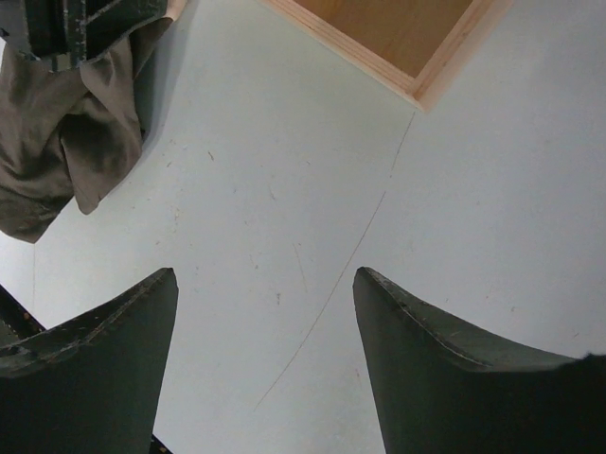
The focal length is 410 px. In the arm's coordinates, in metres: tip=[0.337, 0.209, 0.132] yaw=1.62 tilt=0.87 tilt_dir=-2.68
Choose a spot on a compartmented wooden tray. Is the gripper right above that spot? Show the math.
Compartmented wooden tray: pixel (409, 40)
Where the gripper would land: (347, 238)
Gap right in the image ~ 0.034 m
Gap up in the image ~ 0.112 m
Image right, in the arm's axes = (cos(yaw), sin(yaw)) = (cos(1.62), sin(1.62)) = (-0.049, 0.999)
Image up, in the arm's axes = (-sin(yaw), cos(yaw)) = (-0.999, -0.049)
Move = gap right * image right + gap up * image up = 0.034 * (-0.049, 0.999) + 0.112 * (-0.999, -0.049) = (-0.114, 0.028) m
Target = tip + move = (0.337, 0.209) + (-0.114, 0.028) = (0.223, 0.237) m
Length of the move = sqrt((-0.114)**2 + 0.028**2) = 0.117 m
Lined up (within 0.02 m)? 0.117 >= 0.02, so no
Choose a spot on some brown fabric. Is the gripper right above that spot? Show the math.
Brown fabric: pixel (61, 142)
Where the gripper would land: (347, 238)
Gap right in the image ~ -0.213 m
Gap up in the image ~ 0.066 m
Image right, in the arm's axes = (cos(yaw), sin(yaw)) = (cos(1.62), sin(1.62)) = (-0.049, 0.999)
Image up, in the arm's axes = (-sin(yaw), cos(yaw)) = (-0.999, -0.049)
Move = gap right * image right + gap up * image up = -0.213 * (-0.049, 0.999) + 0.066 * (-0.999, -0.049) = (-0.055, -0.216) m
Target = tip + move = (0.337, 0.209) + (-0.055, -0.216) = (0.282, -0.007) m
Length of the move = sqrt((-0.055)**2 + (-0.216)**2) = 0.223 m
Lined up (within 0.02 m)? 0.223 >= 0.02, so no
